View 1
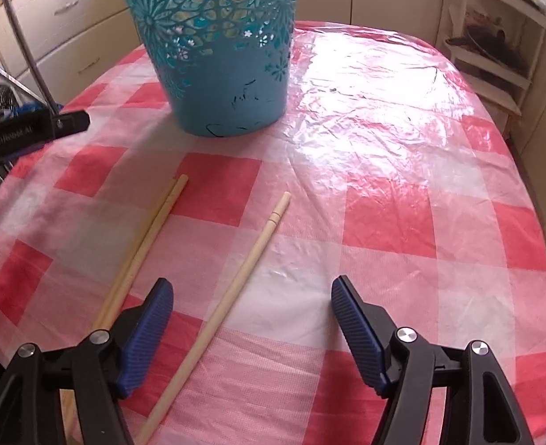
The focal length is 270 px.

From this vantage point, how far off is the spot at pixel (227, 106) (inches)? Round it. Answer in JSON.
{"answer_in": 7}

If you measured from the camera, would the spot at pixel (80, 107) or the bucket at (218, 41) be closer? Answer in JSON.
{"answer": "bucket at (218, 41)"}

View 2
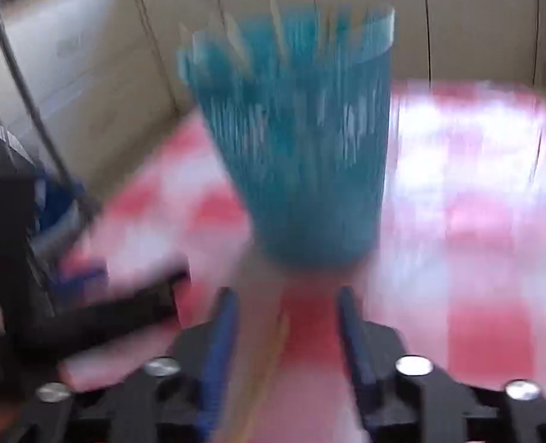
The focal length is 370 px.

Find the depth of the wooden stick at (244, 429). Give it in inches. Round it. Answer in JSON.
{"answer_in": 7}

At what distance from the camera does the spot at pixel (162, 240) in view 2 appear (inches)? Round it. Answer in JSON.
{"answer_in": 13}

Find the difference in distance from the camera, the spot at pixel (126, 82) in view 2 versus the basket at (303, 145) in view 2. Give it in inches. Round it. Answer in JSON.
{"answer_in": 44}

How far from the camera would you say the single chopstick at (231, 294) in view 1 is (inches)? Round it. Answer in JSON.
{"answer_in": 5}

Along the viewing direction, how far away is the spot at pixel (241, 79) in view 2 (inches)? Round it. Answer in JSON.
{"answer_in": 6}

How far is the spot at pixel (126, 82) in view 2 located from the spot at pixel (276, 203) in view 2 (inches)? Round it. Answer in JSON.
{"answer_in": 53}

